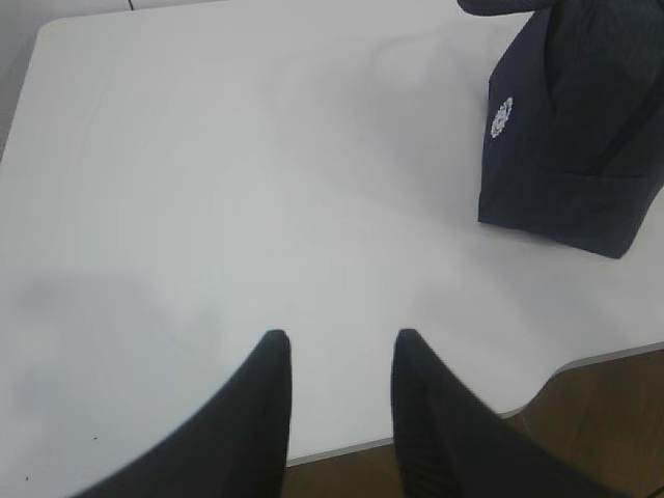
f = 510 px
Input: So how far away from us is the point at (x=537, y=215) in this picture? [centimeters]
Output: 40.5 centimeters
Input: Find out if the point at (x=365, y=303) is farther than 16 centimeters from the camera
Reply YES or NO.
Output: YES
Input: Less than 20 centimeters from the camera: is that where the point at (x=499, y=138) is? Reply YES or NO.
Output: NO
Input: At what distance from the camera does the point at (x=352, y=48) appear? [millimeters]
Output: 611 millimeters
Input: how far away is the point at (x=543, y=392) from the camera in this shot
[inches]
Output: 14.3 inches
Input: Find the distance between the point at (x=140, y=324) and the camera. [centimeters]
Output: 39.5 centimeters
